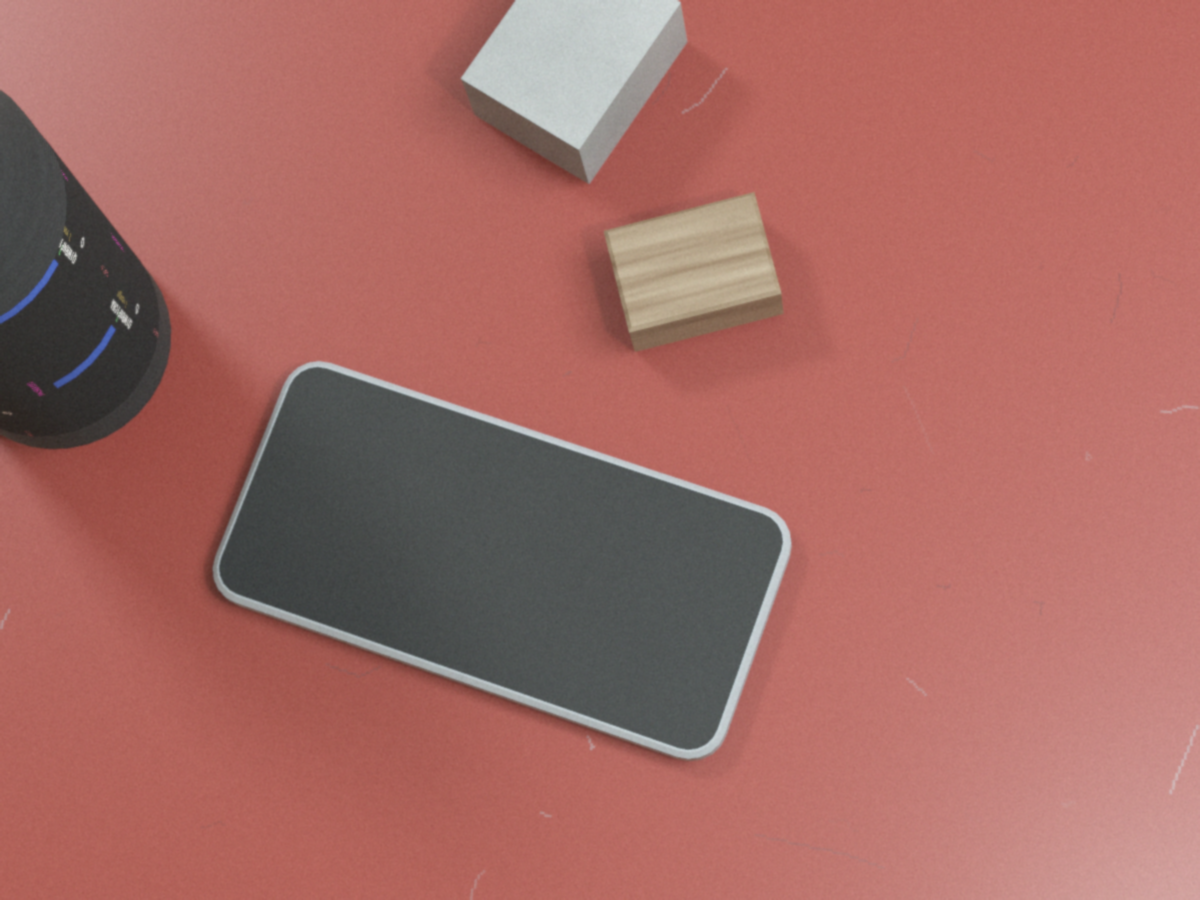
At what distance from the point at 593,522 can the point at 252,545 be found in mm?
95

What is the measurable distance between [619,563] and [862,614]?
0.223 feet

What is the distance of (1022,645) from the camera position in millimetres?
819

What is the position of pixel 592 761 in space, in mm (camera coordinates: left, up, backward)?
(2, -85, -822)

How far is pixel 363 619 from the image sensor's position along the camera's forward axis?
829mm

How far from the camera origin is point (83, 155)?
881mm

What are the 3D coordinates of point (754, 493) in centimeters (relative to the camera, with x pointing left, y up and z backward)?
(-4.3, -1.2, -83.6)

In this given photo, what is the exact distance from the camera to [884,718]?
2.681ft

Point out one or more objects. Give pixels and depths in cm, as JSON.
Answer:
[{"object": "block", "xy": [574, 74], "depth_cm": 84.2}]

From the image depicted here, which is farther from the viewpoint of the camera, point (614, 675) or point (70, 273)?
point (614, 675)

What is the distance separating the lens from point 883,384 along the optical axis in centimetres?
84.1

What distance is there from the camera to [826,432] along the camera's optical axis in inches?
33.02

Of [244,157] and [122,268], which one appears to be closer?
[122,268]

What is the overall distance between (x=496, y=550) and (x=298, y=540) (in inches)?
2.19

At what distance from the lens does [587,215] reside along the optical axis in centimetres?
86.1

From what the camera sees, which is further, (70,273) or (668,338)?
(668,338)

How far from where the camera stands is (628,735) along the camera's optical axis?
81.5 cm

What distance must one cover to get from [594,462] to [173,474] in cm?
12.1
